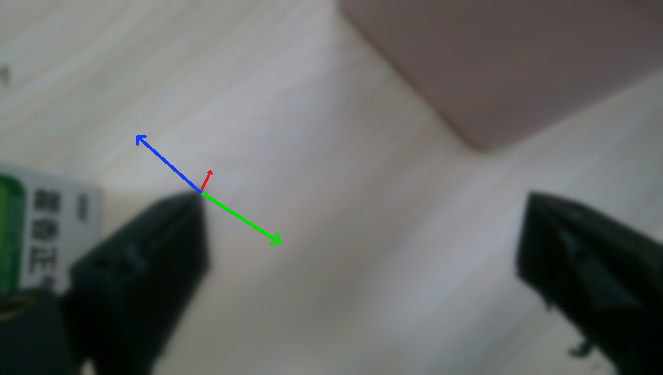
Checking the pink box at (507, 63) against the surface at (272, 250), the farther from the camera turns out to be the surface at (272, 250).
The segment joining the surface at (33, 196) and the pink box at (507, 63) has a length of 8.3 inches.
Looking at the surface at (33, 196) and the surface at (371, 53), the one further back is the surface at (371, 53).
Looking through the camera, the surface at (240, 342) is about 7.2 inches away.
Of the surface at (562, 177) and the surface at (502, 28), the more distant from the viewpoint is the surface at (562, 177).
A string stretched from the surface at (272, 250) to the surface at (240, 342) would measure 2.1 inches.
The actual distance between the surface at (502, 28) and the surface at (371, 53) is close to 3.9 inches.
